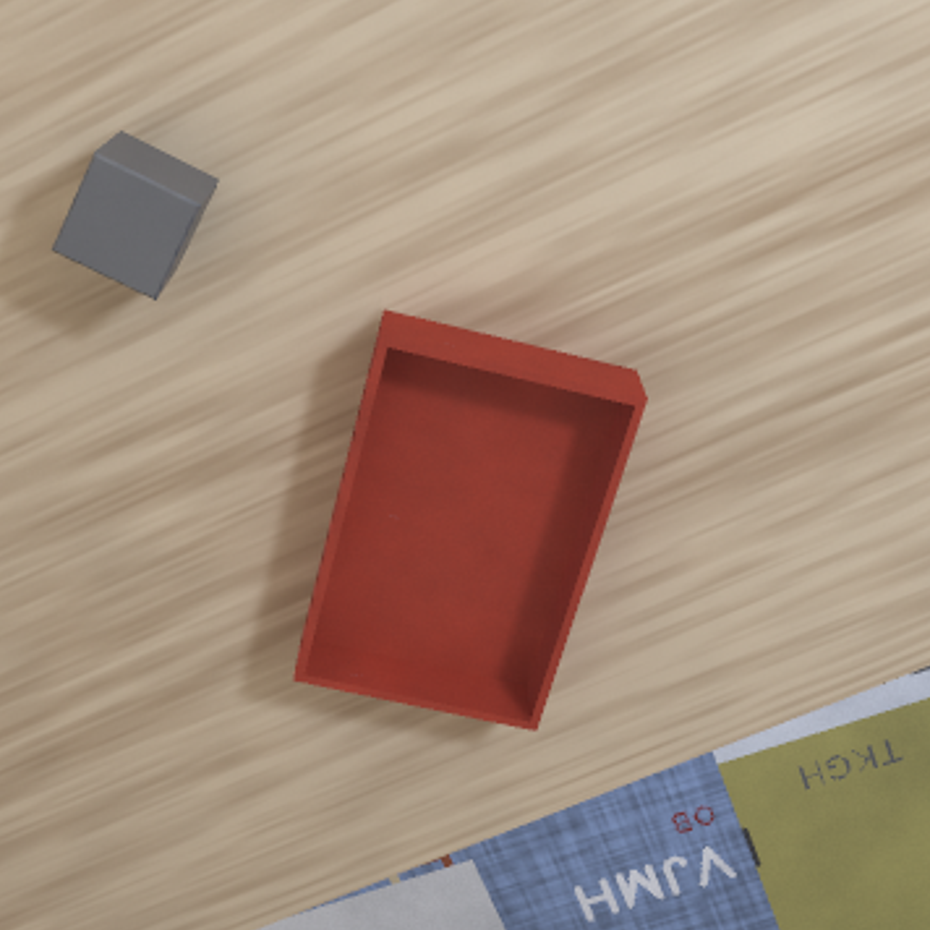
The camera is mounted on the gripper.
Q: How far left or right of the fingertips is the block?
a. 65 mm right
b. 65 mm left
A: b
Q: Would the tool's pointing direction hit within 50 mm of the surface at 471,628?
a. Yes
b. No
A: b
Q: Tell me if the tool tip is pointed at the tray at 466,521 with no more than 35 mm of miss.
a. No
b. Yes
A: a
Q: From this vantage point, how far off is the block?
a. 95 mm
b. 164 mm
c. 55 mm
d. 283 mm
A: d
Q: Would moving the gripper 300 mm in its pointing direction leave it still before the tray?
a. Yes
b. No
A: b
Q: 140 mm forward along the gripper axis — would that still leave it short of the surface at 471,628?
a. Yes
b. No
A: a
